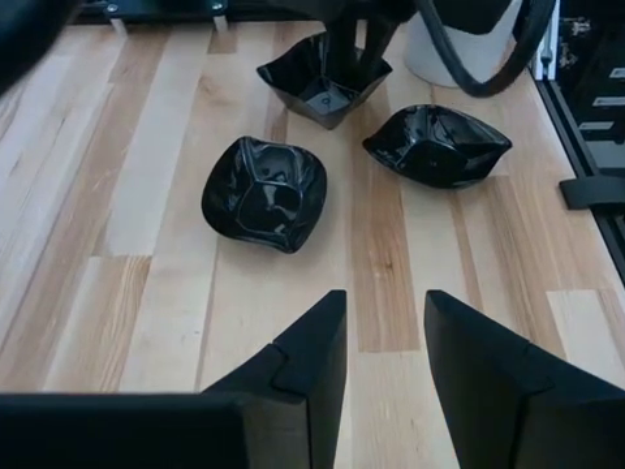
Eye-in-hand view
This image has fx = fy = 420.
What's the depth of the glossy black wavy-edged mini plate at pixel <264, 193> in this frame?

11.6 in

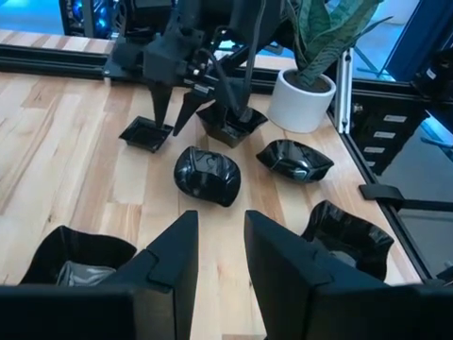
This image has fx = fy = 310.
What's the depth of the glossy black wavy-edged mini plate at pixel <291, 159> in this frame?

17.1 in

